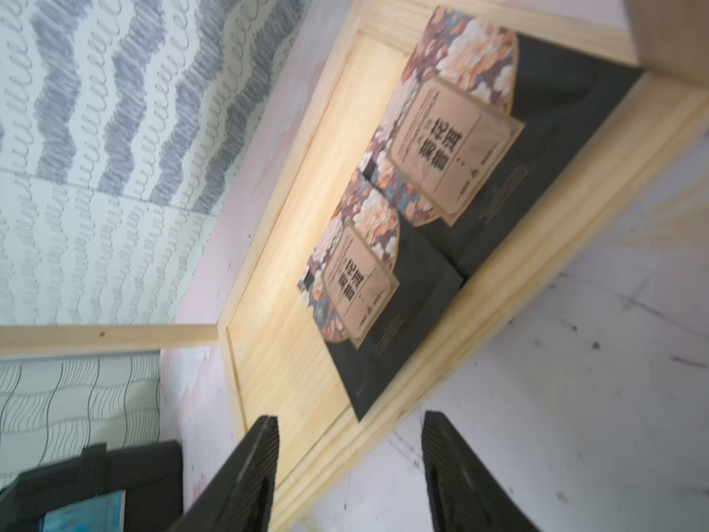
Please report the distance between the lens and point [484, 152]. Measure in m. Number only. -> 0.104
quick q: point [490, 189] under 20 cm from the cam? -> yep
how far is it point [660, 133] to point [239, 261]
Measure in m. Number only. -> 0.338
